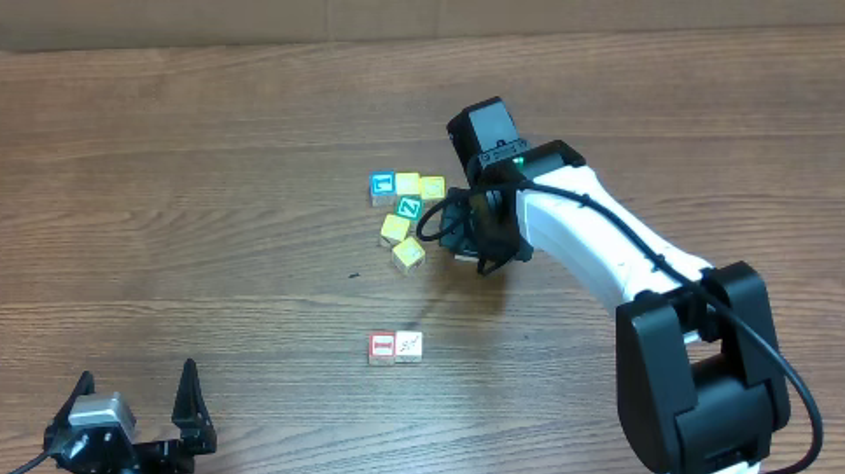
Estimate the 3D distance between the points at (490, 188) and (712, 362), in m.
0.24
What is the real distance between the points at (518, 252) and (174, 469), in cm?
42.2
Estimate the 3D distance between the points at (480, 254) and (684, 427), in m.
0.38
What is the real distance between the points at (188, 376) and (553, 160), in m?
0.38
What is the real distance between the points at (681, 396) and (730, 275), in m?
0.08
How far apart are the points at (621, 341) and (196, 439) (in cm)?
38.3
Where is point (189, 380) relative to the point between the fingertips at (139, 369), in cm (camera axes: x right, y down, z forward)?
5.1, 0.9, -1.2
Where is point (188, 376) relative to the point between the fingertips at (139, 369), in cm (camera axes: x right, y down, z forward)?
5.2, 0.5, -2.3
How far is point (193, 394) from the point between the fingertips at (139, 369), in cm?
6.1
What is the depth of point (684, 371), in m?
0.51
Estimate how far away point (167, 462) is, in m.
0.71
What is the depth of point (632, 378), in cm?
53.2
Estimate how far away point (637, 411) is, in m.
0.54
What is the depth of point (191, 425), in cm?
70.9
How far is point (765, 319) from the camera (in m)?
0.51
